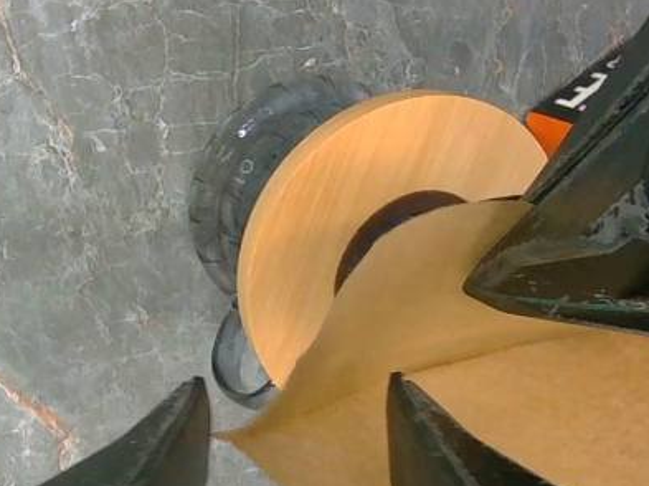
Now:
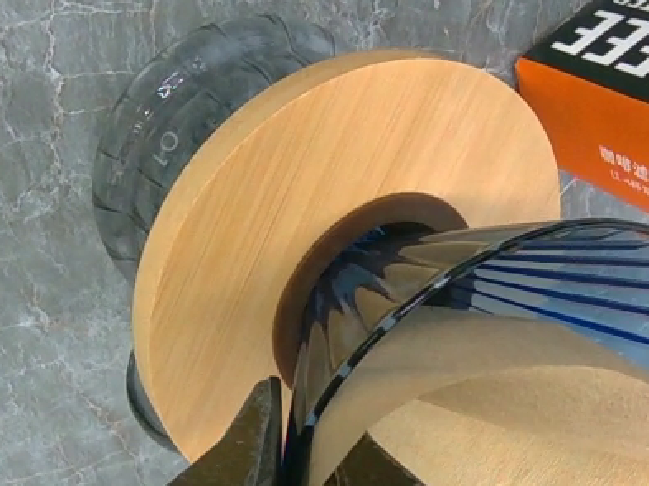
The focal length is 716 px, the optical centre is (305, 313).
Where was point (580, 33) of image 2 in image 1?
[578, 91]
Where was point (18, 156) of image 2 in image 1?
[133, 185]
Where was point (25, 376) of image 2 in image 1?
[127, 363]
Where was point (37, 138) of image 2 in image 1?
[147, 172]
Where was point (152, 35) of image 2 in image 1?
[234, 95]
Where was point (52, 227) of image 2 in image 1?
[154, 241]
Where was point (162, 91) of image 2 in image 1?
[241, 133]
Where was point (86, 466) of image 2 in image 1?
hidden
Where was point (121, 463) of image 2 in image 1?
hidden
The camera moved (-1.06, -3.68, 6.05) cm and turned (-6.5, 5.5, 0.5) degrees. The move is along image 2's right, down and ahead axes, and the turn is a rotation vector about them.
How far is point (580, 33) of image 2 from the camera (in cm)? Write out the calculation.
Match in image 1: (578, 91)
Lens distortion: small
Without the rotation = (578, 91) rotated by (6.5, -5.5, -0.5) degrees = (509, 5)
Disparity in x = 509 − 580 = -71 px
Pixels from centre = 509 − 305 = 204 px
Depth = (focal length × move right − pixels from centre × move ahead) / disparity = (716 × (-1.06) − 204 × 6.05) / (-71) = (-758.96 − 1234.2) / (-71) = -1993.16 / (-71) = 28.1 cm
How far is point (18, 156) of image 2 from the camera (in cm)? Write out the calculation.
Match in image 1: (133, 185)
Lens distortion: small
Without the rotation = (133, 185) rotated by (6.5, -5.5, -0.5) degrees = (51, 96)
Disparity in y = 96 − 156 = -60 px
Pixels from centre = 96 − 313 = -217 px
Depth = (focal length × move down − pixels from centre × move ahead) / disparity = (716 × (-3.68) − (-217) × 6.05) / (-60) = (-2634.88 − (-1312.85)) / (-60) = -1322.03 / (-60) = 22.0 cm
